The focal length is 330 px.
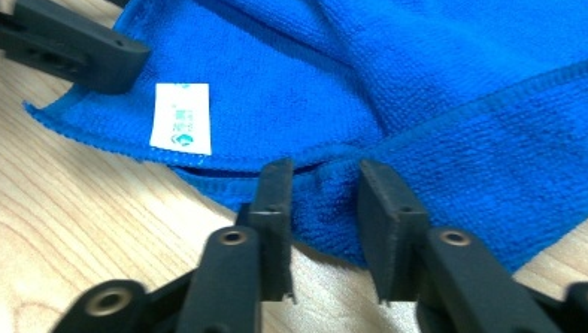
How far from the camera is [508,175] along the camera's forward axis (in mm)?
90

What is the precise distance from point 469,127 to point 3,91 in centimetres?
18.7

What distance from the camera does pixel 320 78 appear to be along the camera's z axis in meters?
0.12

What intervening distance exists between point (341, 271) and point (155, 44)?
11.8 centimetres

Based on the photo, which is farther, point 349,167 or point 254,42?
point 254,42

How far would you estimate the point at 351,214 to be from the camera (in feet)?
0.30

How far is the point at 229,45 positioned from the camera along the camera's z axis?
0.14 m

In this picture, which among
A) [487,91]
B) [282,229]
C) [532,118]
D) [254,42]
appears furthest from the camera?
[254,42]

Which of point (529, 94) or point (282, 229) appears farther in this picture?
point (529, 94)

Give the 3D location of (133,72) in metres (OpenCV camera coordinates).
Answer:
(-0.051, -0.030, 0.104)

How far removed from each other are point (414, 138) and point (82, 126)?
0.11 metres

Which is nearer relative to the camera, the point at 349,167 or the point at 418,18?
the point at 349,167

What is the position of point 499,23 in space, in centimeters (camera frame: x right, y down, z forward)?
(9.8, -6.9, 15.3)

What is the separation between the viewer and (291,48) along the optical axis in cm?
13.6

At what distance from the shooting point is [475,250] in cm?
6.2

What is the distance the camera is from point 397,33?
0.12 meters

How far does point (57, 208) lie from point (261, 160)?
0.08 m

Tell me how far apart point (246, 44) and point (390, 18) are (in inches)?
2.38

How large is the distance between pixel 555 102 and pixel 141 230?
137mm

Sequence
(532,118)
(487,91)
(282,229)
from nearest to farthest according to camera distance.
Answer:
(282,229) → (532,118) → (487,91)

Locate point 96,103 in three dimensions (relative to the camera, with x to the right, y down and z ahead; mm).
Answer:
(-68, -22, 112)

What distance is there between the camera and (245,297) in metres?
0.05

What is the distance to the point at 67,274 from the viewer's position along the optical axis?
0.346 ft
